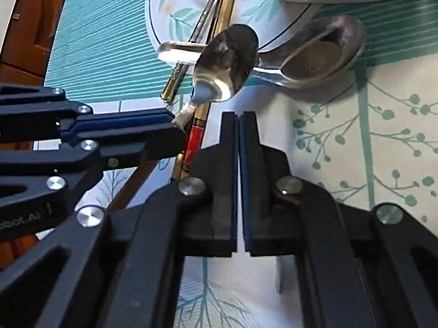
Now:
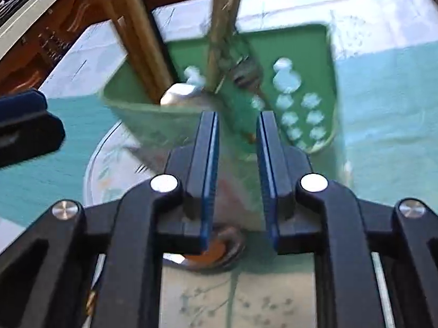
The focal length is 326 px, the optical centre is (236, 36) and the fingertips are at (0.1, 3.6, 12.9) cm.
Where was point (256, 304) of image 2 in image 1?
[402, 110]
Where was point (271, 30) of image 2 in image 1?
out of view
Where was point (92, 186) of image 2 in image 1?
[153, 17]
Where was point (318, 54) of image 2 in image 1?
out of view
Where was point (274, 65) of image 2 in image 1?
out of view
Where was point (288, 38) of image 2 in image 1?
out of view
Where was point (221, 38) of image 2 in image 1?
out of view
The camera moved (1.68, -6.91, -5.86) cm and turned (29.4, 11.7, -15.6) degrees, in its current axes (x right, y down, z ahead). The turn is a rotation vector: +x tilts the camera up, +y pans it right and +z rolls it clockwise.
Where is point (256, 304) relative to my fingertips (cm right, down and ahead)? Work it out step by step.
In image 1: (402, 110)
Lens distortion: too large to triangulate
Depth by eye ~ 16.6 cm
Right of the camera ~ 1.4 cm
Down from the camera ~ 18.4 cm
From the fingertips = (right, down, depth) - fingertips = (1.4, 18.4, 16.6) - (0.1, 3.6, 12.9) = (1.3, 14.8, 3.7) cm
Would the fingertips close on that exact spot? no
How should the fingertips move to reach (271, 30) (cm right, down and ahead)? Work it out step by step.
In image 1: out of view, so can't triangulate
Depth by eye ~ 18.3 cm
Right of the camera = (x - centre x) * depth / focal length = (271 - 236) * 18.3 / 326 = 2.0 cm
Down from the camera = (y - centre y) * depth / focal length = (30 - 36) * 18.3 / 326 = -0.3 cm
From the fingertips = (right, down, depth) - fingertips = (2.0, -0.3, 18.3) - (0.1, 3.6, 12.9) = (1.9, -3.9, 5.4) cm
Would the fingertips close on that exact spot? no
